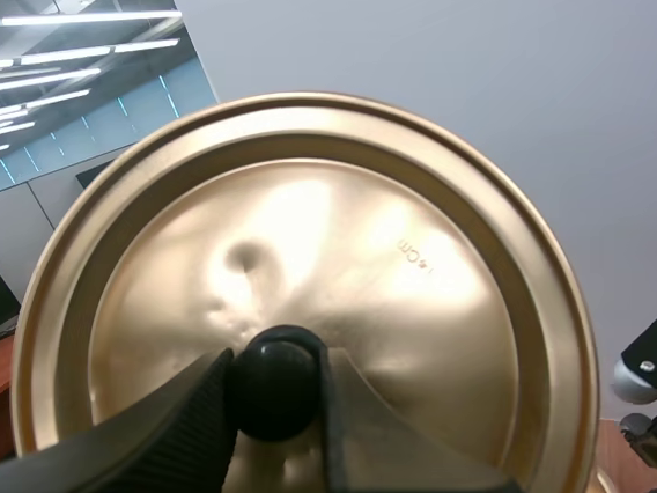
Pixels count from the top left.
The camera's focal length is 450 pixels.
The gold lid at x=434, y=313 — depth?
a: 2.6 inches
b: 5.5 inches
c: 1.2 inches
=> b
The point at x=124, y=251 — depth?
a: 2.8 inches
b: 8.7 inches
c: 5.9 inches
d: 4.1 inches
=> c
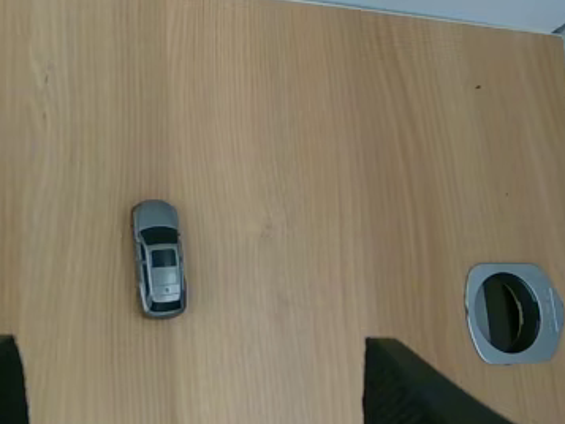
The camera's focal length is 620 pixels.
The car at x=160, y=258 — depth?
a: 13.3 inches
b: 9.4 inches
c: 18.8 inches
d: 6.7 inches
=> a
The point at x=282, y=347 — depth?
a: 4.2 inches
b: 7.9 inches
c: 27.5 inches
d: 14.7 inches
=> d
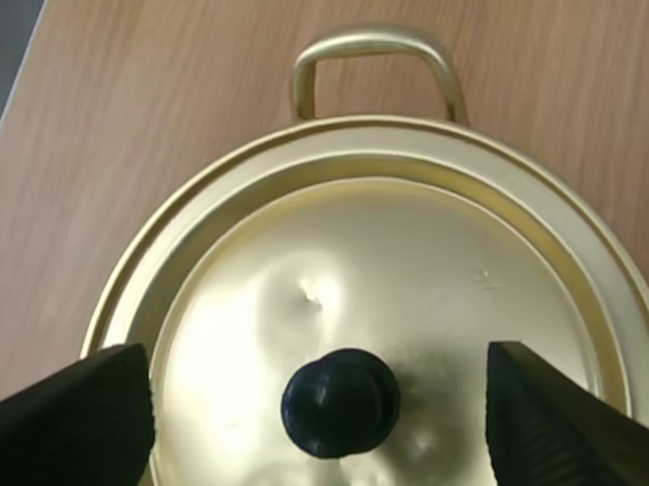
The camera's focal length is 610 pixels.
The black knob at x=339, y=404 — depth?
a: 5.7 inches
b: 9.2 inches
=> a
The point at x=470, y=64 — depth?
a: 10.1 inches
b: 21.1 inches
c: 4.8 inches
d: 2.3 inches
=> a
